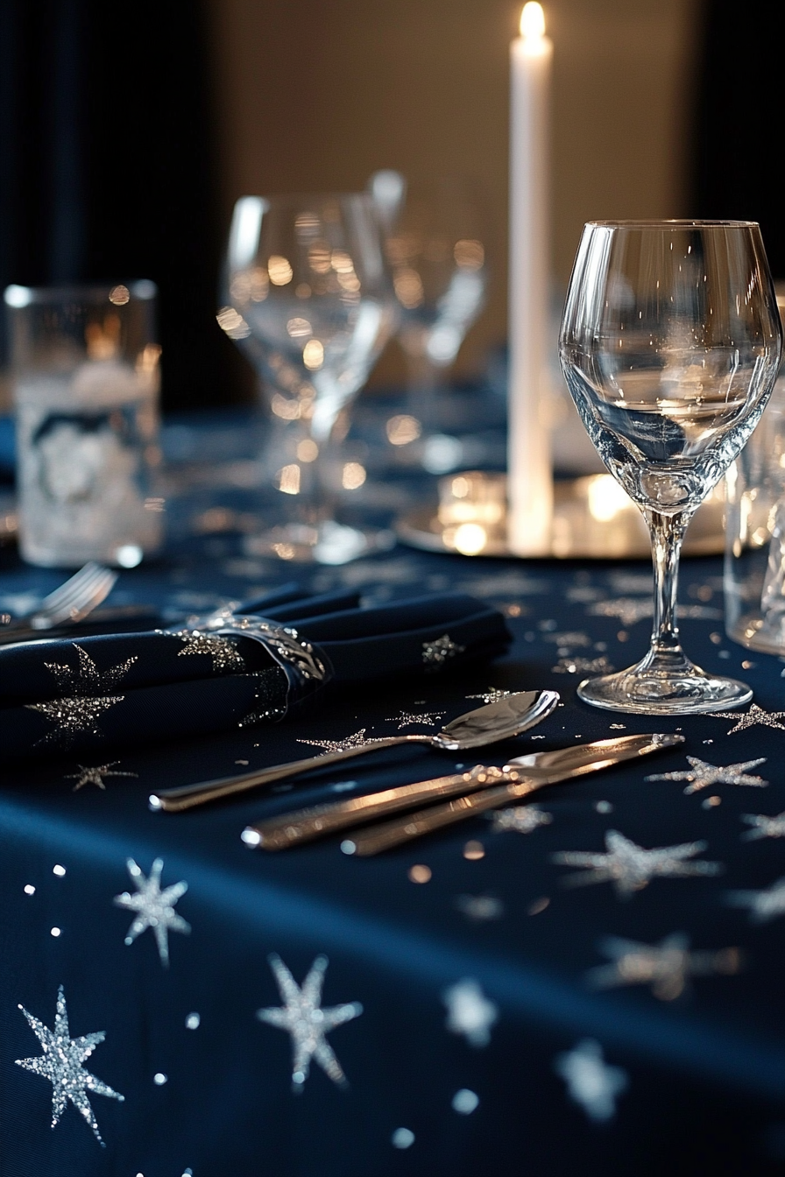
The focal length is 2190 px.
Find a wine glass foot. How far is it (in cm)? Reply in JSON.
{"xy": [664, 691], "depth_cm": 90.7}
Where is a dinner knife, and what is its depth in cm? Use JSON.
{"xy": [446, 787], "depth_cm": 77.9}
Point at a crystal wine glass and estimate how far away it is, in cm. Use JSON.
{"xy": [309, 348], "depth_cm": 129.6}
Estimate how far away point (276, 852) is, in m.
0.743
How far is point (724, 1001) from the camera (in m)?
0.641
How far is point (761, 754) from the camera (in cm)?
83.9
